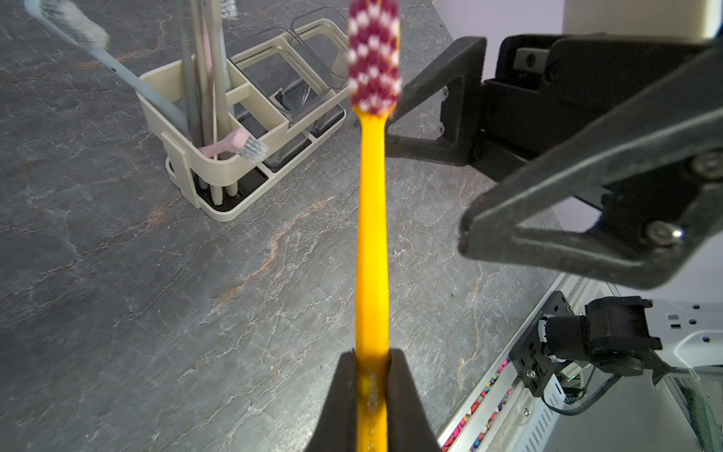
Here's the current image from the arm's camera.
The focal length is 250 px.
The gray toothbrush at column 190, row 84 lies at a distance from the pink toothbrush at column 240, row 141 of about ninety-nine millimetres.
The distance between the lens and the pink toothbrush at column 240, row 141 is one hundred twenty-nine millimetres.
